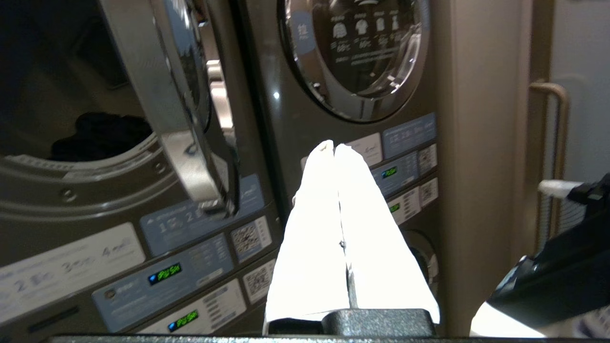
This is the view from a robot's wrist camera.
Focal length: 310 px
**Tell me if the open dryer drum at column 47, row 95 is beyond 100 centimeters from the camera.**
No.

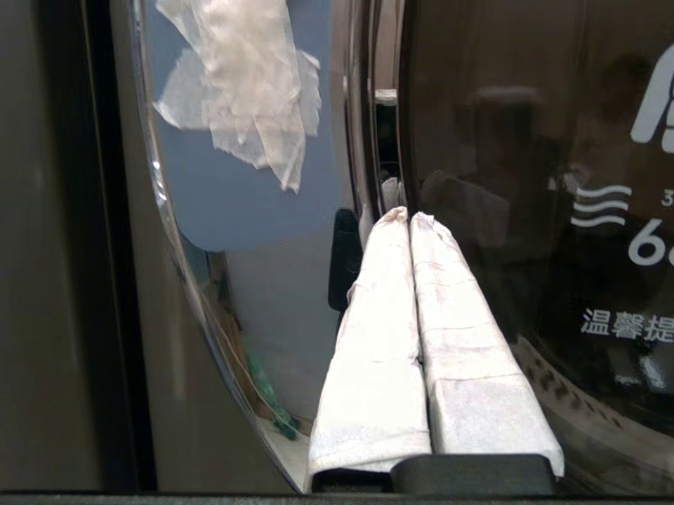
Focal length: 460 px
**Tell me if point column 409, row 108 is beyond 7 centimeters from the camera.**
Yes.

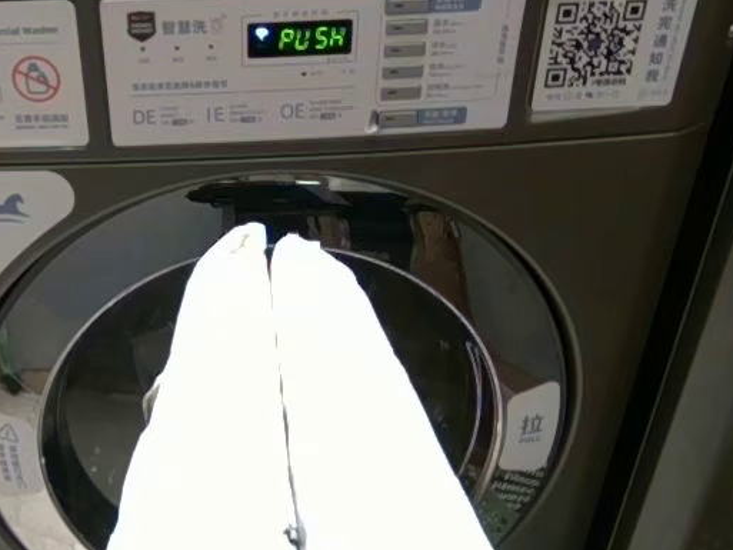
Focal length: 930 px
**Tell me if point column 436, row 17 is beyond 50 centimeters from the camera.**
Yes.

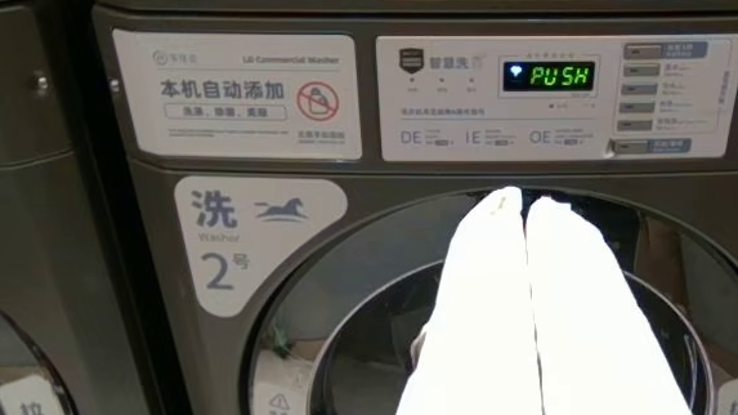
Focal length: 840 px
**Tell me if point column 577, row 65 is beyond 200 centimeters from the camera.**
No.

